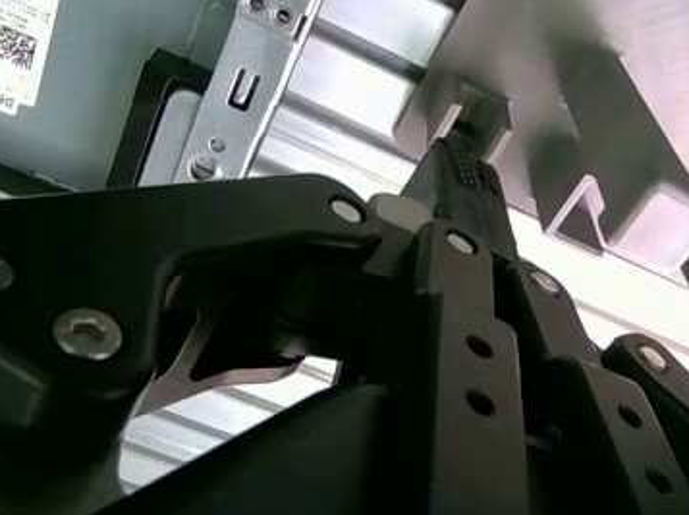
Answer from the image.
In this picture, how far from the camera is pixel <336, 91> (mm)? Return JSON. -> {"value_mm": 376}
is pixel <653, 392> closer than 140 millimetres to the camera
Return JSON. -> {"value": true}
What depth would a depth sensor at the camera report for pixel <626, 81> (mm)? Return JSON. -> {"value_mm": 313}
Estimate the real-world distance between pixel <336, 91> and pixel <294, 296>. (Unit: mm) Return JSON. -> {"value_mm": 275}
